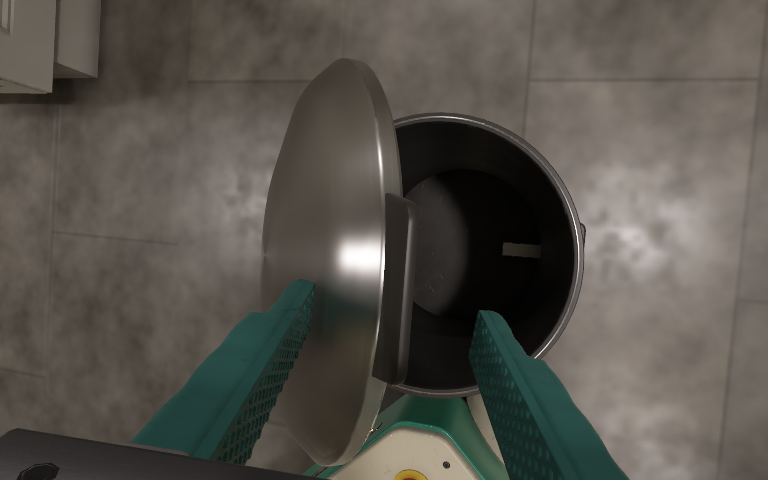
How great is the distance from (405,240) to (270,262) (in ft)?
0.415

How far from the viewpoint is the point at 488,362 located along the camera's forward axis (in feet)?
0.561

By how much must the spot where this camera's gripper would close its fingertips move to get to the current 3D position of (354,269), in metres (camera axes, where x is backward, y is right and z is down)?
(0.017, -0.016, -0.024)

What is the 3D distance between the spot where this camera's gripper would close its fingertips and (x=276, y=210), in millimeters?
101

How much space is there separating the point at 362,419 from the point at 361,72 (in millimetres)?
166

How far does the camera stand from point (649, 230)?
659 mm

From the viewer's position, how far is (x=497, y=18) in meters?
0.706

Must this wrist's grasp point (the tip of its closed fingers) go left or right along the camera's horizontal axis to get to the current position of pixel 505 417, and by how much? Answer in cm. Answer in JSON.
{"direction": "right", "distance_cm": 3.4}

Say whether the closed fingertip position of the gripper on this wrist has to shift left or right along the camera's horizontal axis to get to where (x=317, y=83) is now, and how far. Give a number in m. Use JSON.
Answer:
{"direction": "left", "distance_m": 0.042}

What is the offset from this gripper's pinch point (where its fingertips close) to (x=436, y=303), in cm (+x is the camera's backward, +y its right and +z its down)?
(-50.7, 7.9, 6.4)

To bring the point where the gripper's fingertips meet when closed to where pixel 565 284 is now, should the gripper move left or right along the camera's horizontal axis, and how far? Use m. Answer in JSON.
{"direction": "right", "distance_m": 0.155}

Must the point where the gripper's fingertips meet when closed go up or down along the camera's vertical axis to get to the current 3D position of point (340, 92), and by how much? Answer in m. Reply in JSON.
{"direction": "up", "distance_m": 0.110}

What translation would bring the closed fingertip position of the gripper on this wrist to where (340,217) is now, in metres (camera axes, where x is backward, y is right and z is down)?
(0.010, -0.023, -0.046)

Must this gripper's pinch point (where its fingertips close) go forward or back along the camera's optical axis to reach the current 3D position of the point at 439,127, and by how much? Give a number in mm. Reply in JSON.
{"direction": "forward", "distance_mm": 210}

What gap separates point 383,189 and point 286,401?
5.56 inches

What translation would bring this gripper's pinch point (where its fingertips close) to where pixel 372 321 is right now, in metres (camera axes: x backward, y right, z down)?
(0.020, -0.009, -0.003)

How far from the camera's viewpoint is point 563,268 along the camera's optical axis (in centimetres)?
42.3

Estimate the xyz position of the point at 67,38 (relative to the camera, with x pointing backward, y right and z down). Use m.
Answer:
(-0.831, -0.582, -0.370)

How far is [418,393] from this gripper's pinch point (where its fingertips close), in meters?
0.217

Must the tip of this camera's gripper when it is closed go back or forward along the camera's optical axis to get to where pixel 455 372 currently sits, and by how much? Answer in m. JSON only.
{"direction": "forward", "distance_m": 0.234}
